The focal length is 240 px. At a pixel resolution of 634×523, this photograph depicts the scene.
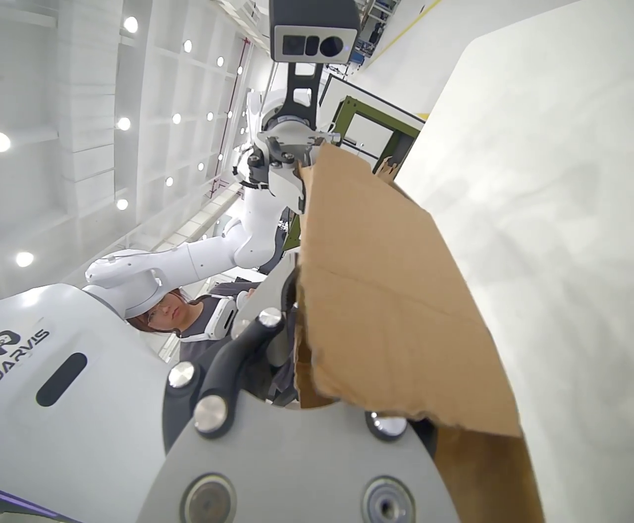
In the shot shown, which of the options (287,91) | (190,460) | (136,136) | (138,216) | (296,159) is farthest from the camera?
(138,216)

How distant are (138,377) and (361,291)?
39.9cm

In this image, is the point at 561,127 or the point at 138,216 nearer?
the point at 561,127

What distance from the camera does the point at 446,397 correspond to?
2.51 inches

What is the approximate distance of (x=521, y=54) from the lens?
30.3cm

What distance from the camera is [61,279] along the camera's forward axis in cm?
363.4

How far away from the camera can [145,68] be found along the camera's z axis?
3774 millimetres

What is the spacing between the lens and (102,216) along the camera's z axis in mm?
4117

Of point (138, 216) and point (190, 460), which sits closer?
point (190, 460)

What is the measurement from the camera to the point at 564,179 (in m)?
0.214

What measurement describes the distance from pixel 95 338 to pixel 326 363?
403mm

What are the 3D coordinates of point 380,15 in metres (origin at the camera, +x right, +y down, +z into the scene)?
(1.182, -4.001, 3.786)

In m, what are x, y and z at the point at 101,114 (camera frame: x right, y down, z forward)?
(-3.454, -2.175, 3.580)

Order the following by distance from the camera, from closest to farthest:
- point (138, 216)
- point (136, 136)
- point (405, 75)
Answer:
point (405, 75) → point (136, 136) → point (138, 216)

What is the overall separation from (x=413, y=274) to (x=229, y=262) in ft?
1.430

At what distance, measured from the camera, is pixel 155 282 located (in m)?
0.471

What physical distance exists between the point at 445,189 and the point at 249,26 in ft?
21.306

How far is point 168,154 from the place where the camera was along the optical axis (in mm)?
5029

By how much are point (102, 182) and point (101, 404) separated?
534.1 cm

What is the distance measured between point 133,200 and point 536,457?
590.8 cm

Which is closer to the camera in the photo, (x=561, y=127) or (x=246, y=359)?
(x=246, y=359)

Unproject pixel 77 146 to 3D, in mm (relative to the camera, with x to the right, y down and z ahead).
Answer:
(-3721, -1598, 3433)

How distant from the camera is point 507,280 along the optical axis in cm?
24.5
